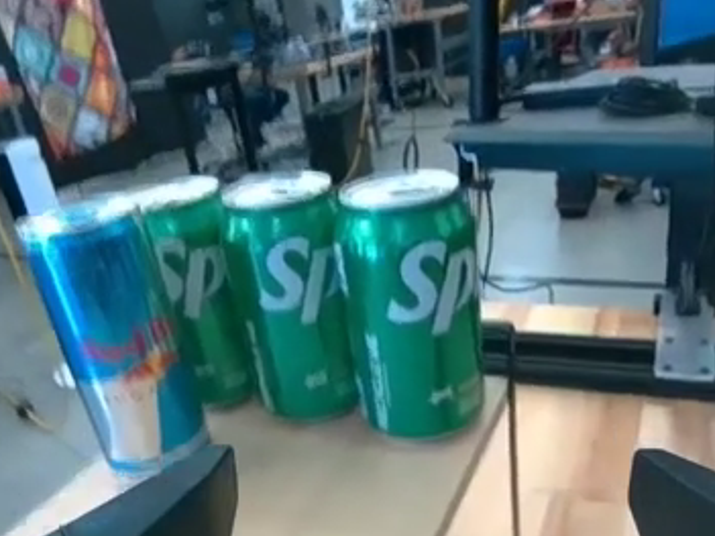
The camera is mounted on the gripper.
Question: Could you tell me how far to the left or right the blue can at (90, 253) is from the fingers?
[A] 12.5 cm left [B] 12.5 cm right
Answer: A

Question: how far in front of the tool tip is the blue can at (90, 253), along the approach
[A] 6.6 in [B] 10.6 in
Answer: A

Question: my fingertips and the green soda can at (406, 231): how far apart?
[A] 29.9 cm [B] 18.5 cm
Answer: B

